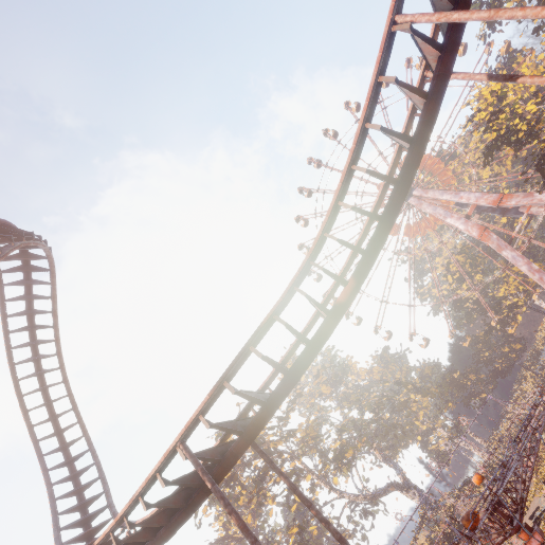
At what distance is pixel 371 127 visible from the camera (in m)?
7.22

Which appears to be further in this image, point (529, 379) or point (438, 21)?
point (529, 379)

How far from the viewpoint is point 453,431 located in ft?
213

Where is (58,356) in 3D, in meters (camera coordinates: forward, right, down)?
(18.15, -11.53, 4.57)

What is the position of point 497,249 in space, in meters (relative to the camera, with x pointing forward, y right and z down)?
(41.28, 27.48, -2.72)

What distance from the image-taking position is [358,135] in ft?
24.3

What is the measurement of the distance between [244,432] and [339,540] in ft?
9.88

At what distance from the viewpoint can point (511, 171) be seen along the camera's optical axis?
65.6 metres

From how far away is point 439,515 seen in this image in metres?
37.4

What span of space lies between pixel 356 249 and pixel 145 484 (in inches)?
298

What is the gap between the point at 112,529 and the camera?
8551 mm

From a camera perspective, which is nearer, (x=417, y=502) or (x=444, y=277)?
(x=417, y=502)

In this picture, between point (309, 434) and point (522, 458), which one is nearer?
point (522, 458)

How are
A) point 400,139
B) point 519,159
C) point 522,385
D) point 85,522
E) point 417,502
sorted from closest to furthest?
1. point 400,139
2. point 85,522
3. point 417,502
4. point 519,159
5. point 522,385

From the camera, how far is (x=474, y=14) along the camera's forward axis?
596cm

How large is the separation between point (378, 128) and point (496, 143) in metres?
33.9

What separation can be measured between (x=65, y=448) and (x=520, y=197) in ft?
163

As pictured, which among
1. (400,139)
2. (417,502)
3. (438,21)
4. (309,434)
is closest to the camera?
(438,21)

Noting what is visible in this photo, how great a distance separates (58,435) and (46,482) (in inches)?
106

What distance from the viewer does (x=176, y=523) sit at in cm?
858

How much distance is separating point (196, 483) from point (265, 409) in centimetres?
261

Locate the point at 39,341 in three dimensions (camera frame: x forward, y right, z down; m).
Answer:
(18.07, -12.48, 3.74)

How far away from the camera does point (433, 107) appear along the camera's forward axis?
735 centimetres
